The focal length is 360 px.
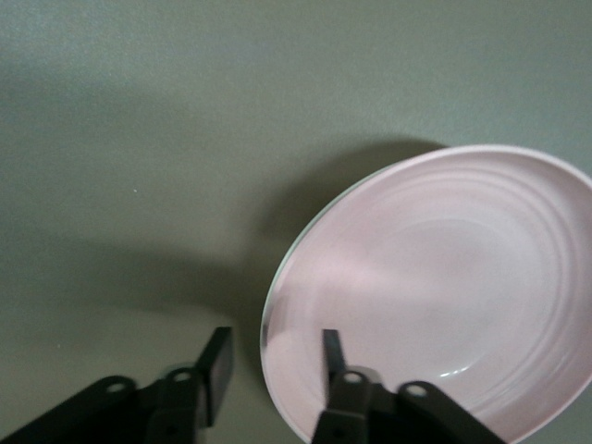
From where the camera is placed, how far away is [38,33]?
0.157 meters

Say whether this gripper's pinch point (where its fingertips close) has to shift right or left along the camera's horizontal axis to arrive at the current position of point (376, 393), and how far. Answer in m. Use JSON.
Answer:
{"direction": "right", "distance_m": 0.035}

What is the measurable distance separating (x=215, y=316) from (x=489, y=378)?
0.546ft

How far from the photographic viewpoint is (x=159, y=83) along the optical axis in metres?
0.167

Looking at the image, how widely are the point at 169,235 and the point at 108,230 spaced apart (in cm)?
3.0

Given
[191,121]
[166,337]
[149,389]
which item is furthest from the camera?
[166,337]

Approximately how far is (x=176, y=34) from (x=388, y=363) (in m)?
0.201

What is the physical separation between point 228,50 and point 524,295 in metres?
0.206

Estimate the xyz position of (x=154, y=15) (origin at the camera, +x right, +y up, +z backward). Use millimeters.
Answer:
(-65, 95, -160)

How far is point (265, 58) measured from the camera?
0.170 m

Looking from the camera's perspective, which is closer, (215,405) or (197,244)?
(215,405)

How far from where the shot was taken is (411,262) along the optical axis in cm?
19.0

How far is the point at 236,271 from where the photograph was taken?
0.196 metres

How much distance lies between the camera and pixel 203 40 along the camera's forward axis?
16.5cm

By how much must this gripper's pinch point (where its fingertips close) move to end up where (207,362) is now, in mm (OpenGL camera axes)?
(-23, 13, 36)

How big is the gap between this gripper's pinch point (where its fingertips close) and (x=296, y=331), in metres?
0.027

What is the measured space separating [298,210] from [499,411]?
0.171 metres

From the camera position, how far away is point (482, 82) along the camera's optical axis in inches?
7.27

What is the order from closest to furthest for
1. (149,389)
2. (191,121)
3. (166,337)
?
(149,389) < (191,121) < (166,337)

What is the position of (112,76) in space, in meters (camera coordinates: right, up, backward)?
(-0.086, 0.069, -0.164)

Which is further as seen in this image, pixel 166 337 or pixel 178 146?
pixel 166 337

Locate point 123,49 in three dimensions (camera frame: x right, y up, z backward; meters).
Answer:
(-0.080, 0.081, -0.162)

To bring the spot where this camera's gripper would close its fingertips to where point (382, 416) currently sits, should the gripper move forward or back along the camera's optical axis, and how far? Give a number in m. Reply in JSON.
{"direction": "back", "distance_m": 0.058}

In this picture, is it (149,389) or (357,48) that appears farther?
(357,48)

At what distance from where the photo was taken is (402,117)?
184mm

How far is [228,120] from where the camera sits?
0.175 meters
